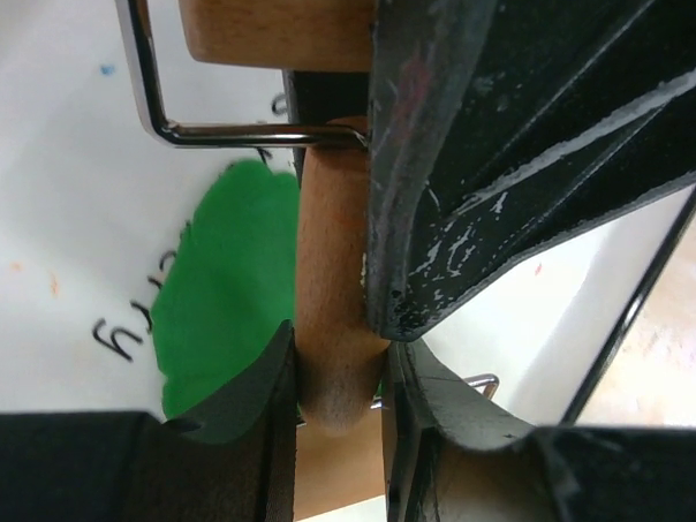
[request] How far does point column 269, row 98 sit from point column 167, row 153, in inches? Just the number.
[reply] 1.6
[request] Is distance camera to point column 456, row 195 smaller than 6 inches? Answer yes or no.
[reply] yes
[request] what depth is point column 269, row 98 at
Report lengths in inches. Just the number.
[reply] 7.1
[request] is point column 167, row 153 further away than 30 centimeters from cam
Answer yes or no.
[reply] no
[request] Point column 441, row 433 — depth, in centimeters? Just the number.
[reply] 7.1
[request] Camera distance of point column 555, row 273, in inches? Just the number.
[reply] 8.4
